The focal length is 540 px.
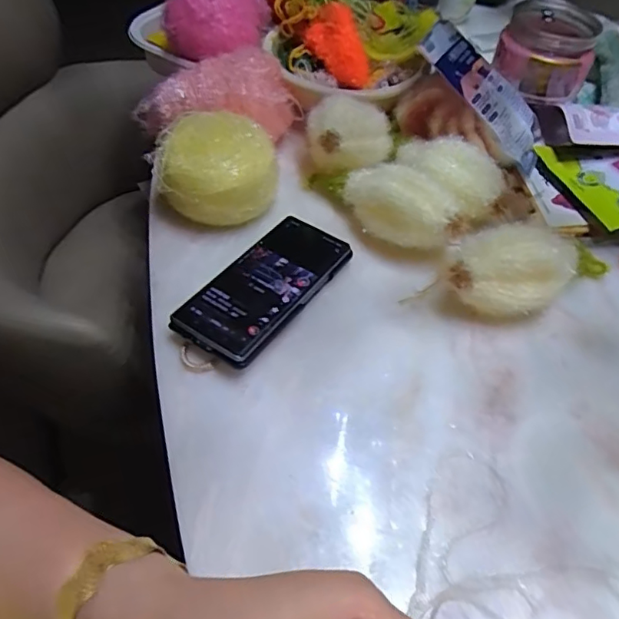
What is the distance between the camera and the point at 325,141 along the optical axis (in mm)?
528

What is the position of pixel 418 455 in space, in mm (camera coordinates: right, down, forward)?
(80, 106, 390)

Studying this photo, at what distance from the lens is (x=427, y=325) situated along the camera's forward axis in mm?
462

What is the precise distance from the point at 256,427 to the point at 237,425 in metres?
0.01

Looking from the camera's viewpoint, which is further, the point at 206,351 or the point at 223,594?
the point at 206,351

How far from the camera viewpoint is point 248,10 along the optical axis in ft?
2.06

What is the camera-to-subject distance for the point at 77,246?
36.93 inches

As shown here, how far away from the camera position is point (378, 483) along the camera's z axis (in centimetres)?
37.4

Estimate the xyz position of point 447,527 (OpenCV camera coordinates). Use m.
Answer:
(0.093, 0.146, 0.360)

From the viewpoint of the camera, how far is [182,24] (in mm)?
623

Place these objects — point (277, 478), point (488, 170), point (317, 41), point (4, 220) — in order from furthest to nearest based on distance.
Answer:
point (4, 220) > point (317, 41) > point (488, 170) > point (277, 478)

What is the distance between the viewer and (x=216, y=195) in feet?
1.59

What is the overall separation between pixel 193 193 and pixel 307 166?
0.14m

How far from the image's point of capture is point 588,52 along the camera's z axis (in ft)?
1.92

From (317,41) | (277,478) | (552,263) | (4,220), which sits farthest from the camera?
(4,220)

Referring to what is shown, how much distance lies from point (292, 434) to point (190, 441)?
7.4 centimetres

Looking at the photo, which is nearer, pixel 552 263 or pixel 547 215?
pixel 552 263

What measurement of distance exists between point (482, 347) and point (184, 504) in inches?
10.40

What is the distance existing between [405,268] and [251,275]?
0.481 feet

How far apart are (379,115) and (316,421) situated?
1.036ft

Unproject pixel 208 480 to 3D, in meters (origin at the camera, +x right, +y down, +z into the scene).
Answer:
(-0.070, 0.119, 0.379)

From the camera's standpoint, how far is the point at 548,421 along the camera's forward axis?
40.9 centimetres

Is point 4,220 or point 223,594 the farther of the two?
point 4,220
